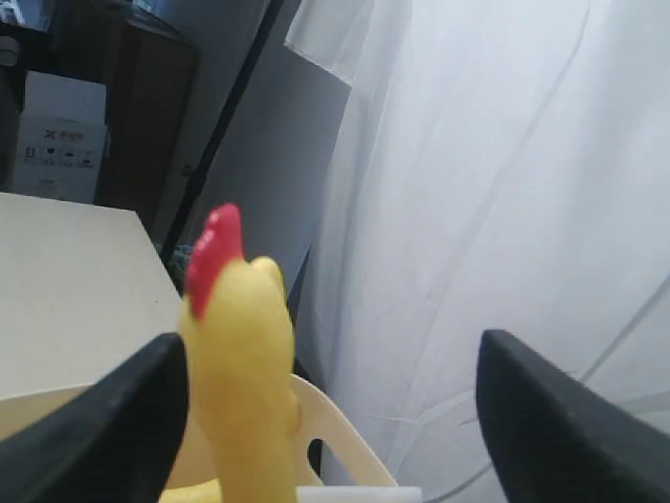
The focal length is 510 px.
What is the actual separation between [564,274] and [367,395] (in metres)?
0.290

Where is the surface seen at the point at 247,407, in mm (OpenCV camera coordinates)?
(-22, 46, 134)

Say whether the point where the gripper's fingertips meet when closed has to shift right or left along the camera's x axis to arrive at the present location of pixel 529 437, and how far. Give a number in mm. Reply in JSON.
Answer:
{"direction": "right", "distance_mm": 36}

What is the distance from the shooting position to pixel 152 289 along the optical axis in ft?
2.200

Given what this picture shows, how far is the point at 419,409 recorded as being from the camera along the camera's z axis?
1.779 feet

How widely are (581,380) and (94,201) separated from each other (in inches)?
59.50

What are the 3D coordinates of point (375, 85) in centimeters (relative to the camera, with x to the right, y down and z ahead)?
(6.1, -20.9, 74.7)

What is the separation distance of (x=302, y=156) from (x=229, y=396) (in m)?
0.968

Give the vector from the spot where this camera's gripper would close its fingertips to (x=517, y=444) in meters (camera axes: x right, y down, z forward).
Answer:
(0.035, 0.009, -0.022)

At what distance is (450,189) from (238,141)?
0.944m

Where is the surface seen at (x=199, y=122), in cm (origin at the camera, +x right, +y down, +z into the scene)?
(-43.3, -34.7, 167.1)

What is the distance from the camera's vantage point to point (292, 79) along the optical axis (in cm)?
116.1

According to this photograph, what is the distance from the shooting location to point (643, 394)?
0.372m

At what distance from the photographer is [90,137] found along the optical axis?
1.458m

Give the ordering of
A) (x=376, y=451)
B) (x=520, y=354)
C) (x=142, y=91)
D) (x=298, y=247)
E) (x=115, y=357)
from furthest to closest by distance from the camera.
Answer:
(x=142, y=91) → (x=298, y=247) → (x=376, y=451) → (x=115, y=357) → (x=520, y=354)

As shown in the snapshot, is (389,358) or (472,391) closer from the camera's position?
(472,391)

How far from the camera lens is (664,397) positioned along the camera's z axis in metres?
0.361

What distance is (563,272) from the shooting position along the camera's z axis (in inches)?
16.66

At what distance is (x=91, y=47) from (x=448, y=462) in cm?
165.3

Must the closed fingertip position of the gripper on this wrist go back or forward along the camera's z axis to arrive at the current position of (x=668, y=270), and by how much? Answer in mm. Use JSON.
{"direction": "forward", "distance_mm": 244}

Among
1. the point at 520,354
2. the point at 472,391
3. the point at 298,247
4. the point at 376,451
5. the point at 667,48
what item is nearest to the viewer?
the point at 520,354

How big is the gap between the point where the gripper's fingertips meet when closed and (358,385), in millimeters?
538

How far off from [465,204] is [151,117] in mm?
1410

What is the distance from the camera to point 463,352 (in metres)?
0.502

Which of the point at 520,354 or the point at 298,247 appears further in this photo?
the point at 298,247

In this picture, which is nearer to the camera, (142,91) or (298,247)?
(298,247)

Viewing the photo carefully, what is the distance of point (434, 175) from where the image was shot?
1.841 ft
